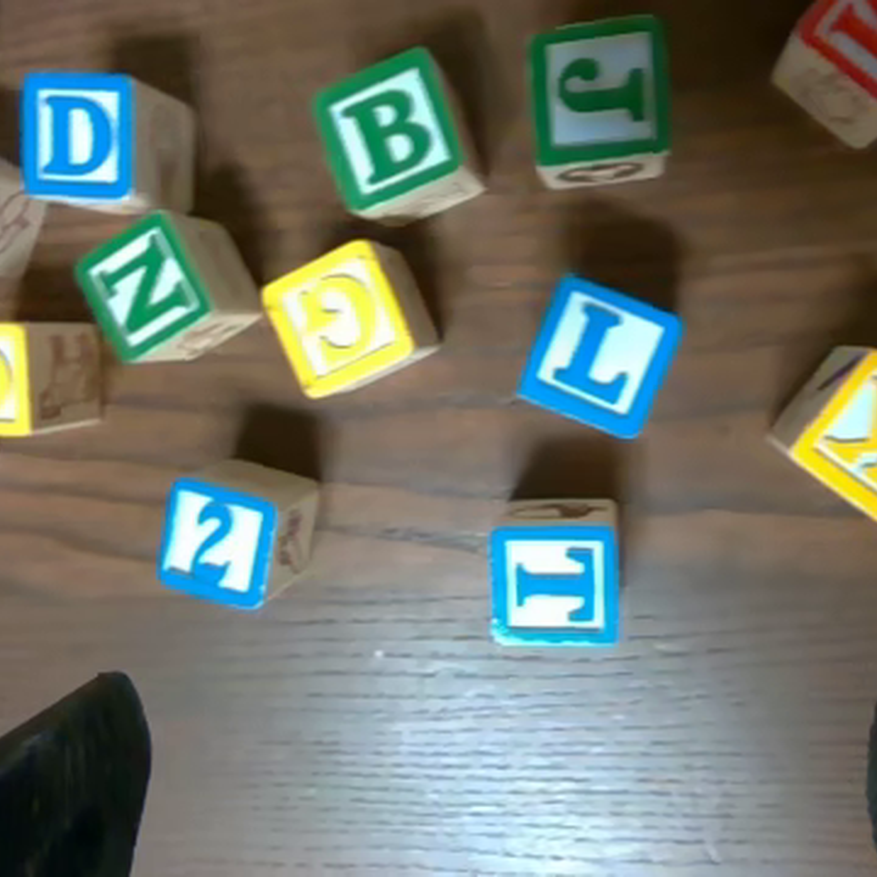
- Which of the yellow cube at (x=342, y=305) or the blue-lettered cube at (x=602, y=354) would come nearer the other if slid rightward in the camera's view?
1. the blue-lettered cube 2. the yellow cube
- 2. the yellow cube
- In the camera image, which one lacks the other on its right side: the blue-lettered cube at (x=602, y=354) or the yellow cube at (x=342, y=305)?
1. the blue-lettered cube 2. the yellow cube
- 1. the blue-lettered cube
